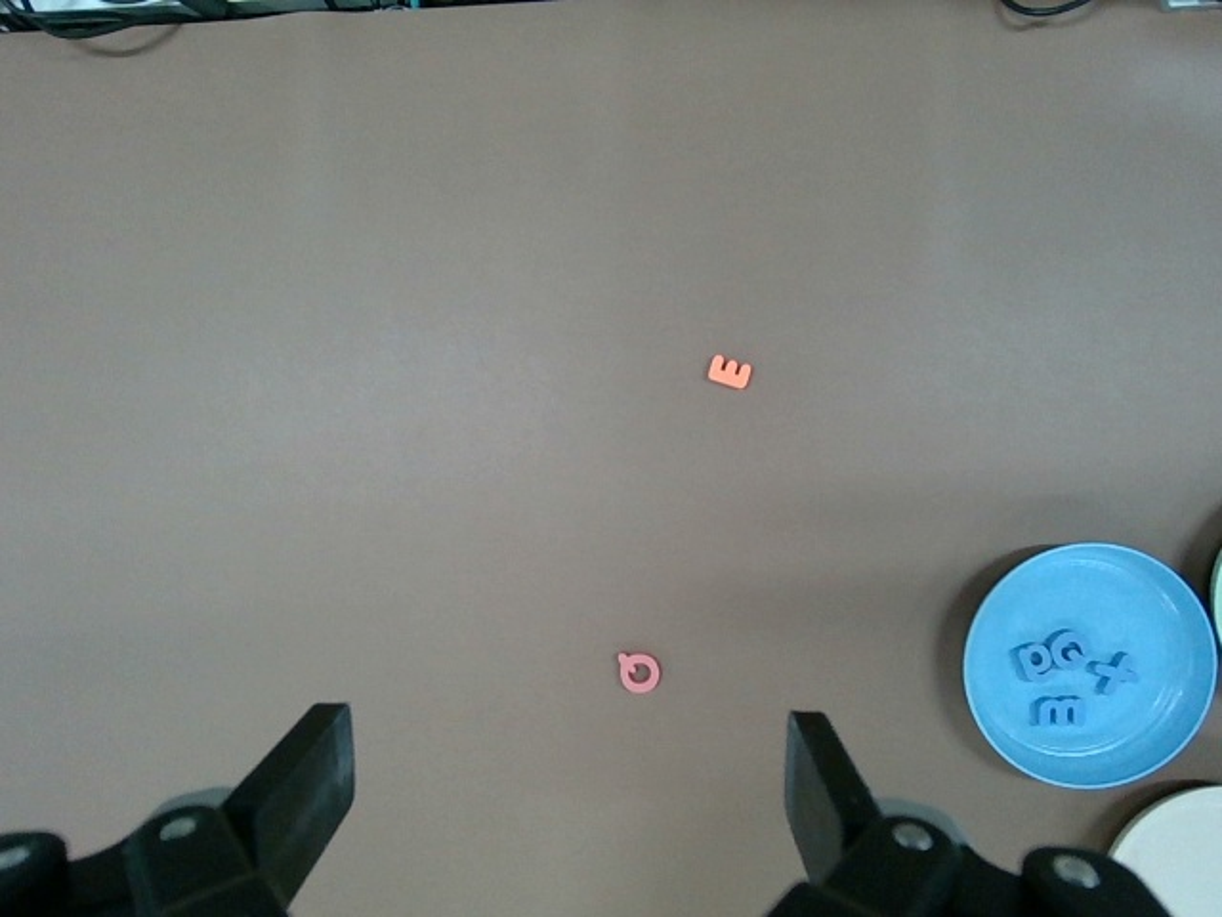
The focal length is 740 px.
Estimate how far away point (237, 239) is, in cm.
61.8
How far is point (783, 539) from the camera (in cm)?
61.4
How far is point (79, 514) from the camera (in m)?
0.631
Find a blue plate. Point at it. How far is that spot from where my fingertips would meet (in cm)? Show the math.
Where the fingertips would meet: at (570, 746), depth ≈ 16.4 cm
Blue plate: at (1093, 650), depth ≈ 60.2 cm
Forward = object depth - fingertip depth = 60.2 - 16.4 = 43.8 cm
Right of the fingertips ≈ 40.1 cm
Down from the fingertips ≈ 8.9 cm
Straight-line distance = √(forward² + right² + down²) = √(43.8² + 40.1² + 8.9²) = 60.0 cm
